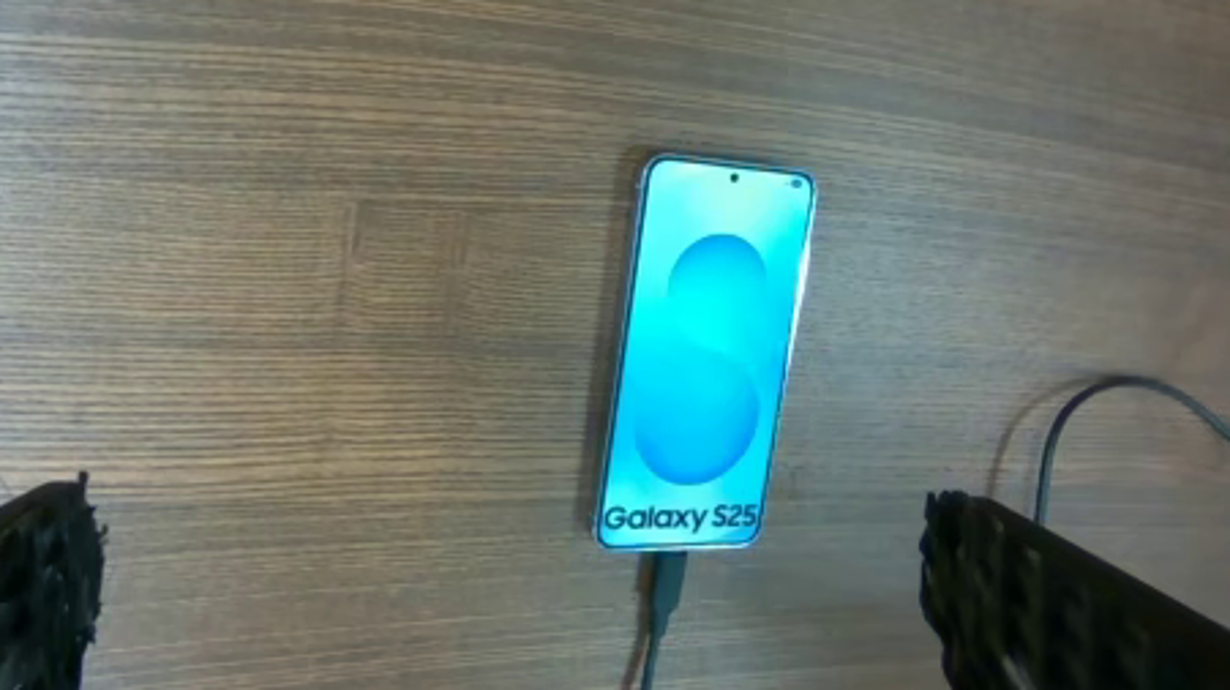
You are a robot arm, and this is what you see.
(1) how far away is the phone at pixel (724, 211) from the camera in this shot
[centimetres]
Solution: Roughly 31.8 centimetres from the viewpoint.
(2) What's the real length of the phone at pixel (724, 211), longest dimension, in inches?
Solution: Roughly 5.8 inches.
